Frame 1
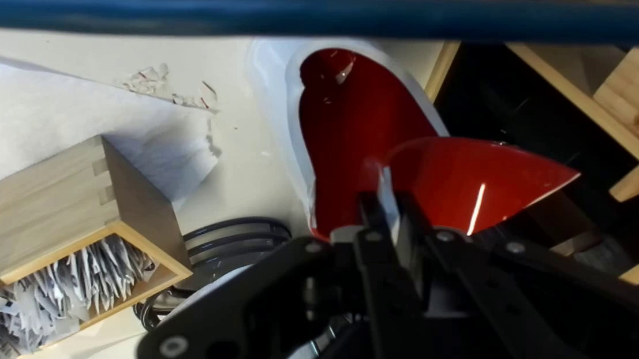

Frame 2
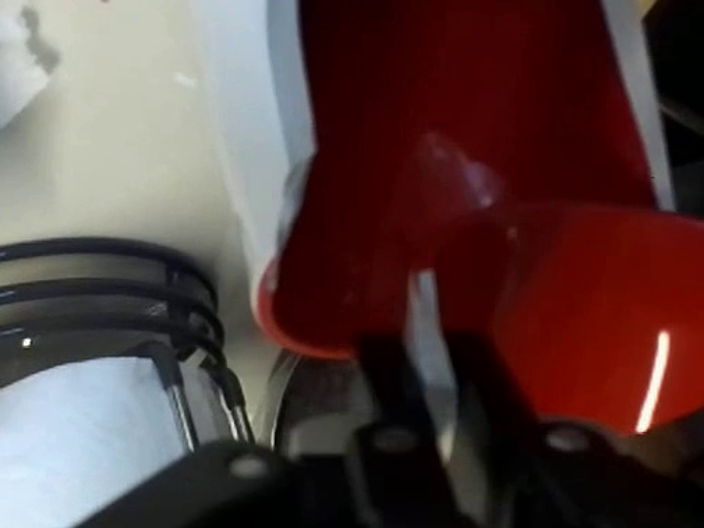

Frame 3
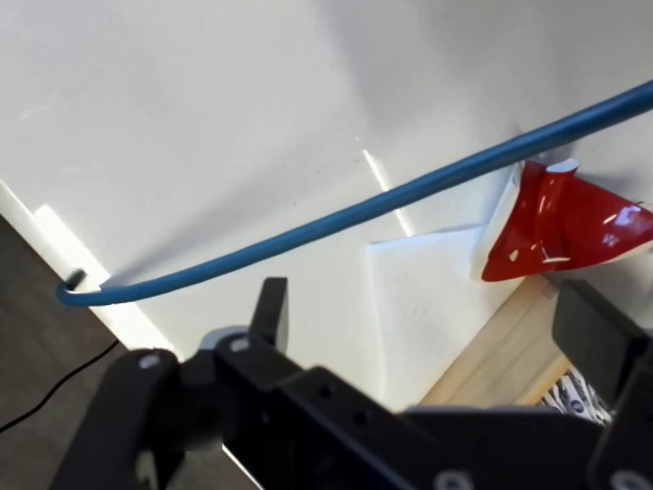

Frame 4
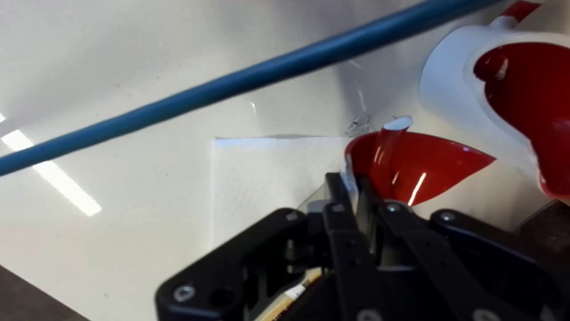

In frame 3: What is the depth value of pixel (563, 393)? Approximately 0.268 meters.
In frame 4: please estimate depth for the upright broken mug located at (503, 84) That's 0.242 meters.
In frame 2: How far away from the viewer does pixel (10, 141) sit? The camera is 0.284 meters from pixel (10, 141).
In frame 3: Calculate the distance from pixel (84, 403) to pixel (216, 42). Around 1.424 meters, point to point.
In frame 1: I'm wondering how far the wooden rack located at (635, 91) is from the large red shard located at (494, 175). It comes to 0.095 meters.
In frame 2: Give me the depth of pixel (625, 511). Roughly 0.108 meters.
